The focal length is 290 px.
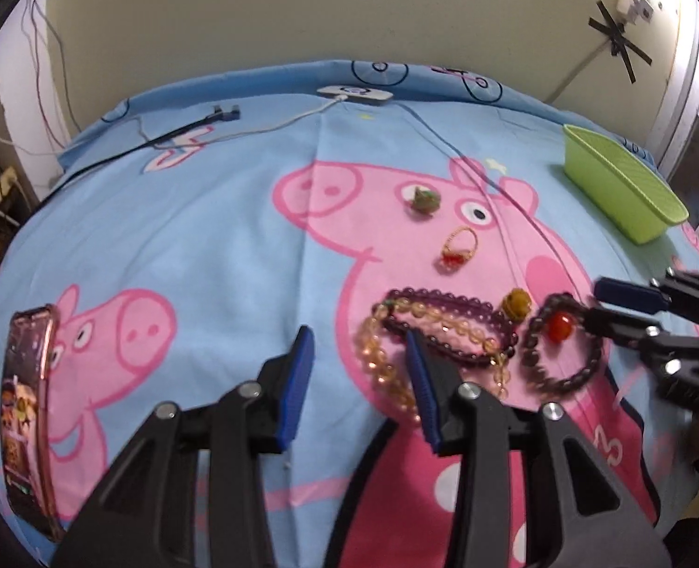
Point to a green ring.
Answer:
[422,198]

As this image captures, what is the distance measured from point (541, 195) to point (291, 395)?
25.6cm

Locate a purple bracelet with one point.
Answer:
(448, 301)

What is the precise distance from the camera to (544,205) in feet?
0.66

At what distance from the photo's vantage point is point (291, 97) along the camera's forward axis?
31.0 centimetres

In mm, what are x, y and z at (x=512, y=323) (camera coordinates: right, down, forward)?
(85, 22, 132)

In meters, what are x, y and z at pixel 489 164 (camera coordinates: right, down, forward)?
(0.132, -0.112, 0.233)

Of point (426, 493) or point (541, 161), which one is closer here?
point (426, 493)

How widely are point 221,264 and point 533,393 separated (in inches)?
7.07

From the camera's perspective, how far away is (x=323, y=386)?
4.58 inches

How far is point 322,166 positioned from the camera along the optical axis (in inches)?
8.37

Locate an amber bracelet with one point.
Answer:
[378,362]

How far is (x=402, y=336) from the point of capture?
13.2cm

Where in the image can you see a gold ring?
[457, 250]

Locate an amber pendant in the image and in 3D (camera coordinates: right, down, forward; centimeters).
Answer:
(517, 301), at (8.8, 1.0, 13.3)

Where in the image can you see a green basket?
[621,184]

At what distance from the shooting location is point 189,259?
0.506 feet

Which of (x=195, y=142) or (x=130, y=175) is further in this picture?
(x=195, y=142)

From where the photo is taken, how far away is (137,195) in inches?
7.66

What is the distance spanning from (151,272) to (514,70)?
54.3 cm

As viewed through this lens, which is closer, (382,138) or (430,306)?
(430,306)

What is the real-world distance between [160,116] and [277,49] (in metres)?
0.20

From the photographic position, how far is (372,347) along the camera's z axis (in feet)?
0.42
